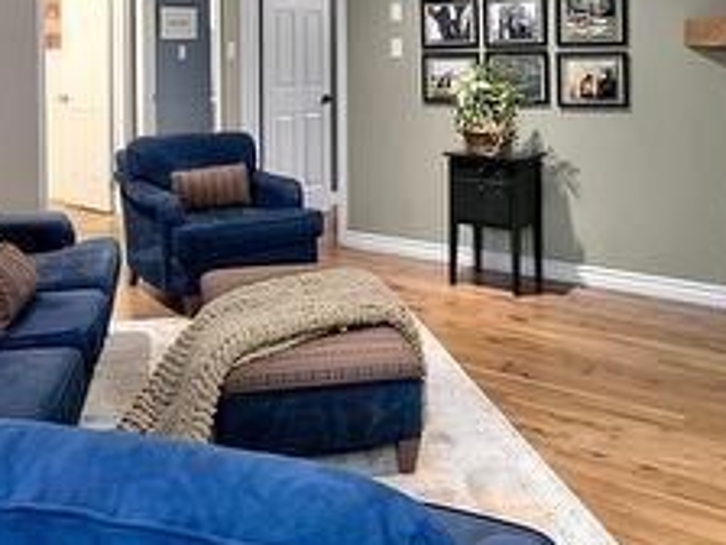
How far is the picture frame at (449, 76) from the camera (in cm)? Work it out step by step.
Opposite edges: (421, 64), (478, 64)
Actual span ≈ 34.8 cm
Apparent span = 478 - 421 = 57 px
Focal length ≈ 900 px
Depth = focal length · actual span / apparent span = 900 · 34.8 / 57 = 549.5 cm
